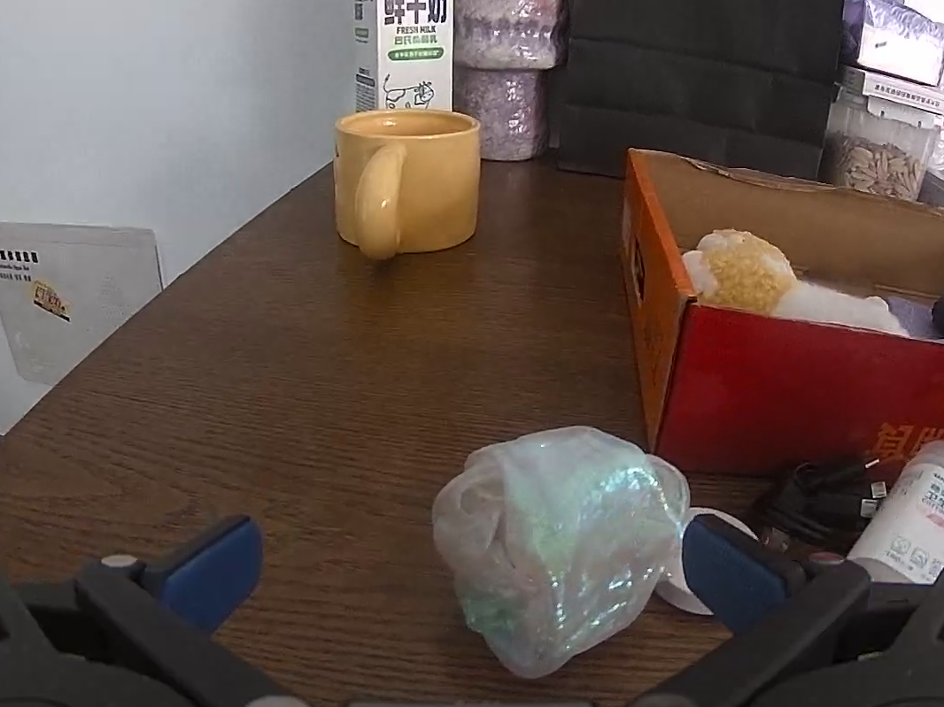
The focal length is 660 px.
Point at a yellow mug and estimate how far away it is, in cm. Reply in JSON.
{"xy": [406, 193], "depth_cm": 38.6}
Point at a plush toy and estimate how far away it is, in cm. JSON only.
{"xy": [742, 272], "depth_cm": 26.7}
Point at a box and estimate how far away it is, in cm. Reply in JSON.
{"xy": [875, 396], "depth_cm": 20.9}
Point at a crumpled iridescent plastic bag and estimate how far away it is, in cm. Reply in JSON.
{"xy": [556, 556], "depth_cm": 14.1}
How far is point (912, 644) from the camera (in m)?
0.064
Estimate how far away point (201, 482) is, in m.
0.229
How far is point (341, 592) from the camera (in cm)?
19.2
